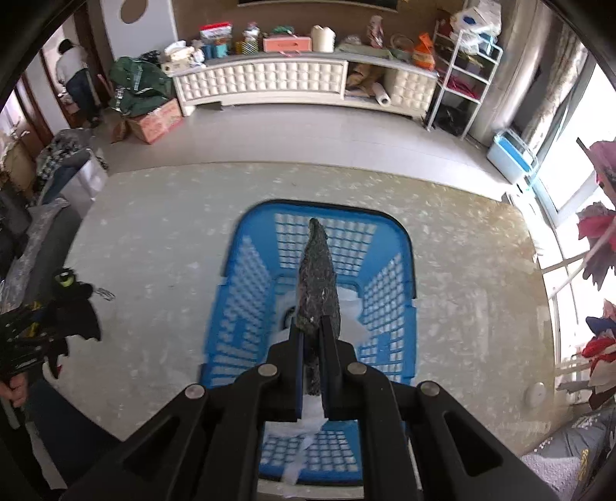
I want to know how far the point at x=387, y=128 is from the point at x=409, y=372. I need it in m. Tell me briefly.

Around 1.441 m, point to point.

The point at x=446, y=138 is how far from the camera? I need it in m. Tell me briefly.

Roughly 1.216 m from the viewpoint.

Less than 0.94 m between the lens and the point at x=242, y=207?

yes

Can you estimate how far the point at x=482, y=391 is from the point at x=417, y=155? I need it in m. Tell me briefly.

Looks like 1.222 m.

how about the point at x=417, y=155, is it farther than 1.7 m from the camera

no

